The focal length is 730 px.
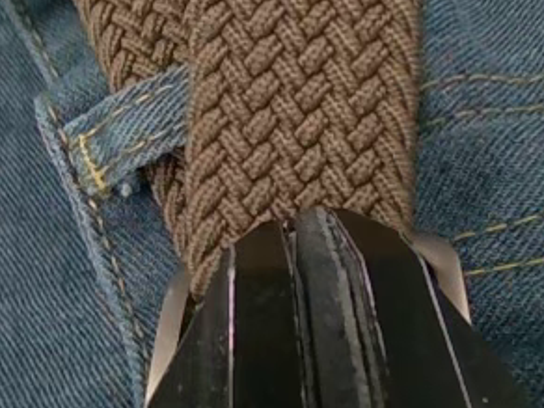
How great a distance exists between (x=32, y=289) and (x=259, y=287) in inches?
2.76

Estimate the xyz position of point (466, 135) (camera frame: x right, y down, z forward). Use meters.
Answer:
(0.030, -0.011, 0.113)

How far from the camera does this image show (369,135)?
10.1 cm

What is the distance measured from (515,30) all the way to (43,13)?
0.296 ft

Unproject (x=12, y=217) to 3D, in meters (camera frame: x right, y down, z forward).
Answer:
(-0.049, 0.002, 0.137)

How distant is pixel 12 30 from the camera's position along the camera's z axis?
0.150m

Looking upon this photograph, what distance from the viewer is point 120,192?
11.6 cm

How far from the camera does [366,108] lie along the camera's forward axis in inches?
3.99

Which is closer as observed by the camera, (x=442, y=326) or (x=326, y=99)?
(x=442, y=326)

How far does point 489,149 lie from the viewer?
0.364 ft

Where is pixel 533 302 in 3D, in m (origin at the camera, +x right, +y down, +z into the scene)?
(0.034, 0.013, 0.096)

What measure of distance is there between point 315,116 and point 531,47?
44 mm

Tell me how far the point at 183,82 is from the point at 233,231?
2.7 centimetres

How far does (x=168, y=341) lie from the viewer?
3.61 inches

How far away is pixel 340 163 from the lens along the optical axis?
100 millimetres

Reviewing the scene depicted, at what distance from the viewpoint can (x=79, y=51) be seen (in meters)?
0.139

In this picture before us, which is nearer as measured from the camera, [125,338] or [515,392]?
[515,392]

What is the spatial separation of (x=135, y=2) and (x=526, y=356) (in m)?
0.081

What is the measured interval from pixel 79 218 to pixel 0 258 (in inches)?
1.01

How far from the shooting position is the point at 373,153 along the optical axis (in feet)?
0.331
